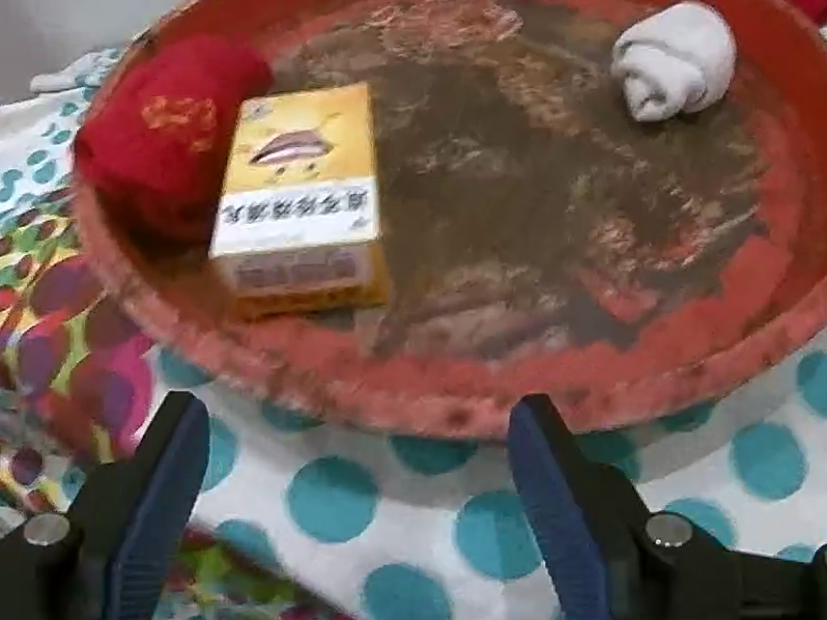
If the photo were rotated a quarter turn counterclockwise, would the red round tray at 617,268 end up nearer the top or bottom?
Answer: top
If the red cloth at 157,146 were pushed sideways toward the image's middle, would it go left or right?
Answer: right
